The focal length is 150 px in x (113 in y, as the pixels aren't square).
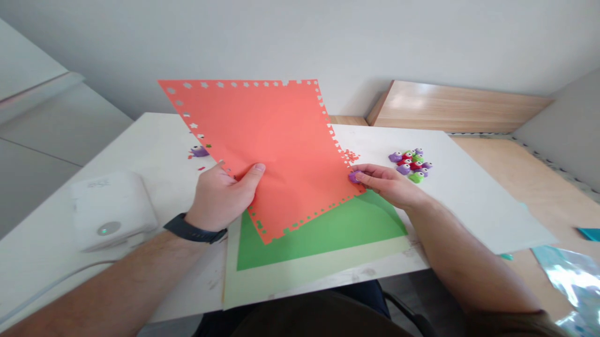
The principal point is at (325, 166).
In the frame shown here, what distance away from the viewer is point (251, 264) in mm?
215

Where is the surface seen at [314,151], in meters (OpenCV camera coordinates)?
(-0.020, -0.037, 0.278)

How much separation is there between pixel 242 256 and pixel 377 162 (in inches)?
15.15

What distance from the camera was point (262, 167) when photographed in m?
0.24

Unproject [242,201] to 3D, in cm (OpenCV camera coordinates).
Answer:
(-11.1, 6.3, 19.4)

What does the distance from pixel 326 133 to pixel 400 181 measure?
0.18 metres

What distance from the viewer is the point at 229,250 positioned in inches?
8.78

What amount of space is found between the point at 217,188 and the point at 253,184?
0.138 feet

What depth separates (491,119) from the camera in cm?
136.5

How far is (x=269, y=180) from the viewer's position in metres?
0.24

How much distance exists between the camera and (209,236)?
0.581 ft

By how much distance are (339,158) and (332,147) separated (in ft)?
0.11

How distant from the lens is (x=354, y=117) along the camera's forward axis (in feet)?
3.44

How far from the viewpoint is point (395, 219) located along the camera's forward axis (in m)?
0.30

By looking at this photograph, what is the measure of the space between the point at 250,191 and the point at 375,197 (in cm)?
23.8

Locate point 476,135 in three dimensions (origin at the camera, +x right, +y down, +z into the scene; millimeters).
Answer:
(1439, -383, 1386)

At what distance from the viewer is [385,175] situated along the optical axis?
0.881 feet
